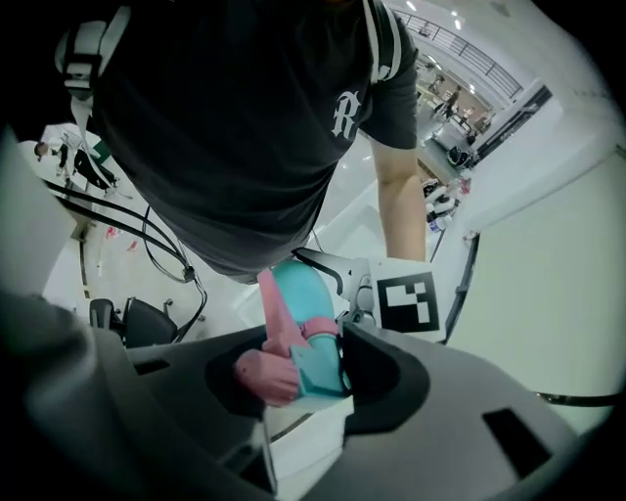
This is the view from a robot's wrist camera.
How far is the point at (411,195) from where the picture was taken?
~0.229 meters
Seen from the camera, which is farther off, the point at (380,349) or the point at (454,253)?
the point at (454,253)
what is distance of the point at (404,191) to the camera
~0.234 meters
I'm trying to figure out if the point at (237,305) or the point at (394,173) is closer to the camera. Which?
the point at (394,173)
